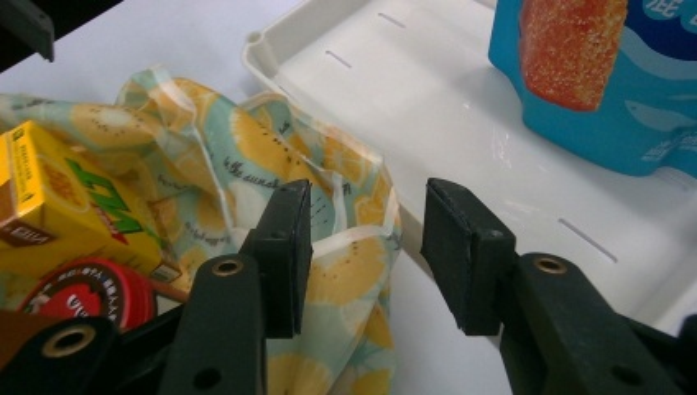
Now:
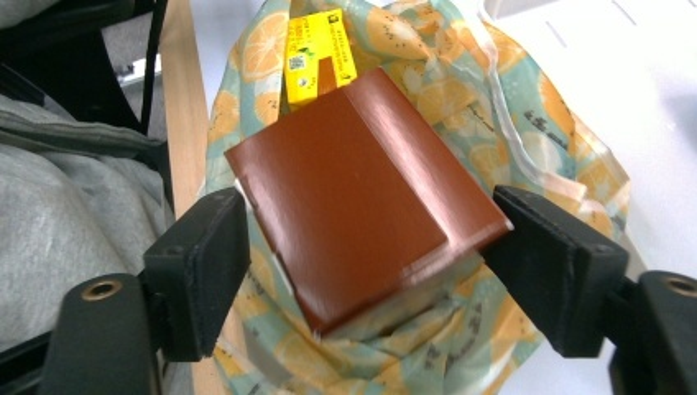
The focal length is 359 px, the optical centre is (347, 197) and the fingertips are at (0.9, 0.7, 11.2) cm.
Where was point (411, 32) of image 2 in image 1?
[125, 115]
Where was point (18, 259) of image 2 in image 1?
out of view
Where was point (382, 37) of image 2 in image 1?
[97, 131]
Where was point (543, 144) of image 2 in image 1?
[240, 192]
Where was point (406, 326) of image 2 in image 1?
out of view
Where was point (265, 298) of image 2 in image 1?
out of view
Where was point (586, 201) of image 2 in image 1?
[342, 233]
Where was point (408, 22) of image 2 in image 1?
[124, 106]
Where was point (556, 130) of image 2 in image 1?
[255, 170]
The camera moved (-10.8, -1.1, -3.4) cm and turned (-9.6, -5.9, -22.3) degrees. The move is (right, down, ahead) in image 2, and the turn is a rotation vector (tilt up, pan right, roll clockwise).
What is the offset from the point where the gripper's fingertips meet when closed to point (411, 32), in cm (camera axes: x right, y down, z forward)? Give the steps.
Match in image 1: (125, 115)
Lens distortion: small
Corrected for the turn = (125, 115) rotated by (9.6, 5.9, 22.3) degrees = (218, -19)
Parallax in x = 218 - 411 = -193 px
Pixels from centre = 218 - 347 = -129 px
Depth = (focal length * move right - pixels from centre * move ahead) / parallax = (359 * (-10.8) - (-129) * (-3.4)) / (-193) = (-3877.2 - 438.6) / (-193) = -4315.8 / (-193) = 22.4 cm
Right of the camera = (x - centre x) * depth / focal length = (411 - 347) * 22.4 / 359 = 4.0 cm
Down from the camera = (y - centre y) * depth / focal length = (32 - 197) * 22.4 / 359 = -10.3 cm
From the fingertips = (right, down, depth) - fingertips = (4.0, -10.3, 22.4) - (0.9, 0.7, 11.2) = (3.1, -11.0, 11.2) cm
Between the fingers? no
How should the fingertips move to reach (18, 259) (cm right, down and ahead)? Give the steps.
Match in image 1: out of view, so can't triangulate
Depth by eye ≈ 21.3 cm
Right of the camera ≈ -19.7 cm
Down from the camera ≈ 3.7 cm
From the fingertips = (right, down, depth) - fingertips = (-19.7, 3.7, 21.3) - (0.9, 0.7, 11.2) = (-20.6, 3.0, 10.1) cm
Between the fingers? no
